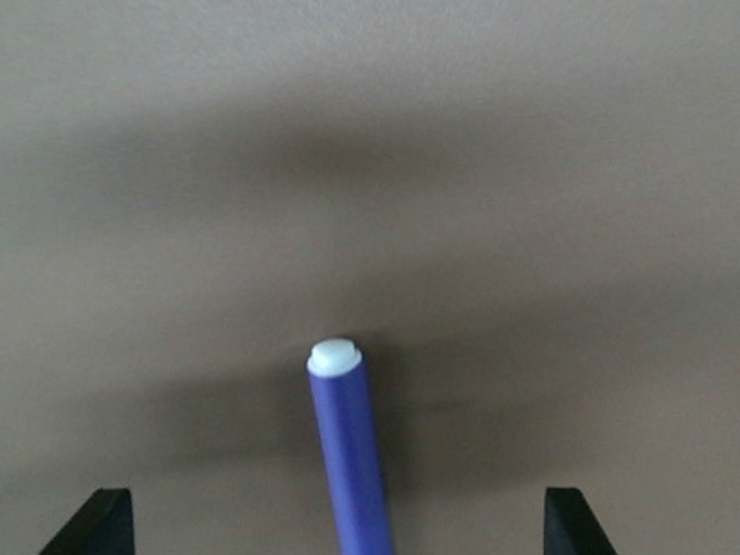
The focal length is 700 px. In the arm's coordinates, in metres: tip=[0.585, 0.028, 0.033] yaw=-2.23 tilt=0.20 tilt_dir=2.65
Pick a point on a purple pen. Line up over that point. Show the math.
Purple pen: pixel (355, 494)
Going straight down, the gripper lands at: (342, 429)
Error right in the picture ≈ 0.003 m
Error up in the picture ≈ -0.022 m
Picture right, in the arm's axes = (cos(yaw), sin(yaw)) = (cos(-2.23), sin(-2.23)) = (-0.612, -0.790)
Picture up, in the arm's axes = (-sin(yaw), cos(yaw)) = (0.790, -0.612)
Move = error right × picture right + error up × picture up = 0.003 × (-0.612, -0.790) + (-0.022) × (0.790, -0.612) = (-0.019, 0.011) m
Target = tip + move = (0.585, 0.028) + (-0.019, 0.011) = (0.566, 0.039) m
Length of the move = √((-0.019)² + 0.011²) = 0.022 m
Already lined up (within 0.02 m)? 0.022 ≥ 0.02, so no
